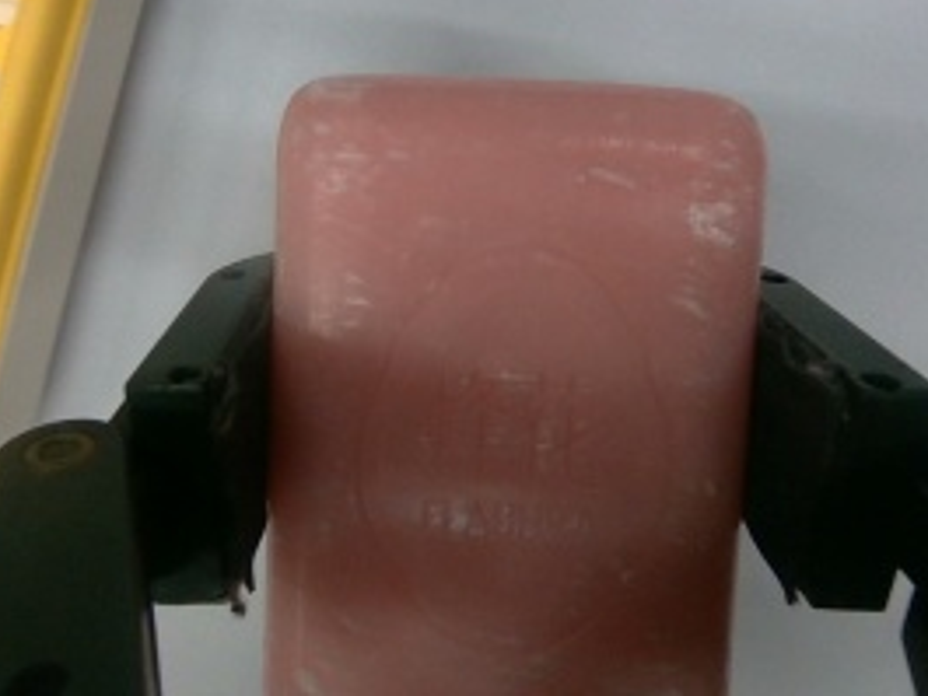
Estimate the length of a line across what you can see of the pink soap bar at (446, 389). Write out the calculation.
Real size ~ 4.4 cm
Edges: (279, 384), (744, 398)
Size in pixels = sqrt((744 - 279)**2 + (398 - 384)**2) = 465 px
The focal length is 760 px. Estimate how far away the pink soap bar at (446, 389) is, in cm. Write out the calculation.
Distance from the camera = focal length * real size / size in pixels = 760 * 4.4 / 465 = 7.2 cm
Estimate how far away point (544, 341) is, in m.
0.069
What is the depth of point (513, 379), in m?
0.070
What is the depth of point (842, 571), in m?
0.070
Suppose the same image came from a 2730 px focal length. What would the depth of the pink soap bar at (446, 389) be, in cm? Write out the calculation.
Distance from the camera = focal length * real size / size in pixels = 2730 * 4.4 / 465 = 25.8 cm
